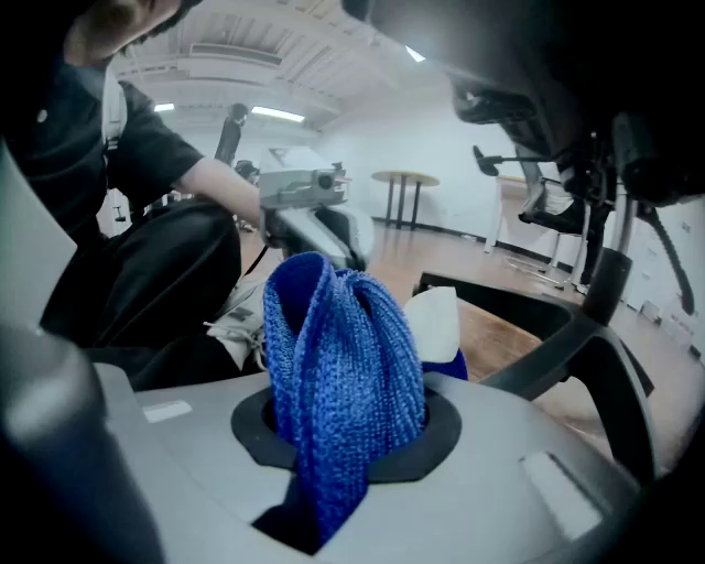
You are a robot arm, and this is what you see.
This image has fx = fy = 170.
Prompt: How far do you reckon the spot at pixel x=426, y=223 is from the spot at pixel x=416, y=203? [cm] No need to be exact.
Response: 35 cm

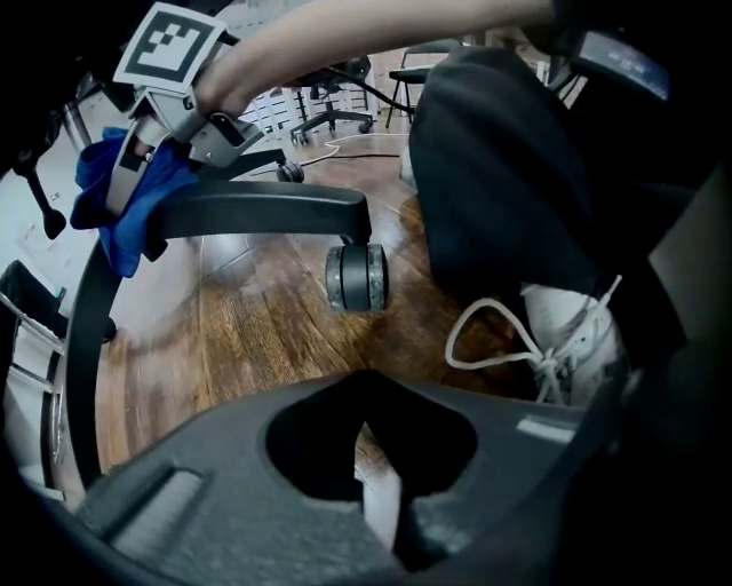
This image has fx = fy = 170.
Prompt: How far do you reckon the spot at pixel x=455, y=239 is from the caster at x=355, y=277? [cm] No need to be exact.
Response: 13 cm

